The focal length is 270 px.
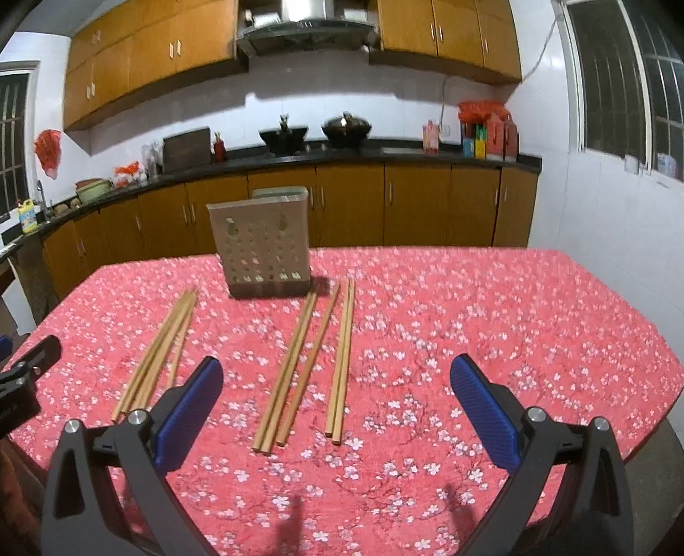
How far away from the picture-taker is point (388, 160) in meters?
1.379

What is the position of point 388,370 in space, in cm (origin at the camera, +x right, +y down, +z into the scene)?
(4.6, 9.2, 25.9)

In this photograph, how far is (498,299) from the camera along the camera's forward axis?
366 mm

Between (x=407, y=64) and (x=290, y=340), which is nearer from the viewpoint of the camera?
(x=290, y=340)

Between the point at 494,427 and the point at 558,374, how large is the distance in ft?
0.842

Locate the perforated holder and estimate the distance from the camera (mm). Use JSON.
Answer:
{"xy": [264, 246], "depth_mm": 351}

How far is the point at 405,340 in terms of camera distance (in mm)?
298

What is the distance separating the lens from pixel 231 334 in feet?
1.013

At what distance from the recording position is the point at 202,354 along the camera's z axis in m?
0.277

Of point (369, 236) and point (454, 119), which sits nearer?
point (369, 236)

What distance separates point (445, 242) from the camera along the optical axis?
1.643 metres

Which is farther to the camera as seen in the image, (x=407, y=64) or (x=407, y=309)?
(x=407, y=64)

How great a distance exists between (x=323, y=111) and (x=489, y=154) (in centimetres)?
122.1

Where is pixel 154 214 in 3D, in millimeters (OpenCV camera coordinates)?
(-1136, -391, 1338)

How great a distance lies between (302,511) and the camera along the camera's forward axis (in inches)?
5.35

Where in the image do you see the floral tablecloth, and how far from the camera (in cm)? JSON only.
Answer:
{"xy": [495, 313], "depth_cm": 33.3}

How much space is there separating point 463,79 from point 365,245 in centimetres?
164.7

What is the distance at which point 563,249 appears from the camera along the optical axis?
1.348m

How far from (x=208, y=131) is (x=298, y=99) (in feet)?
2.278
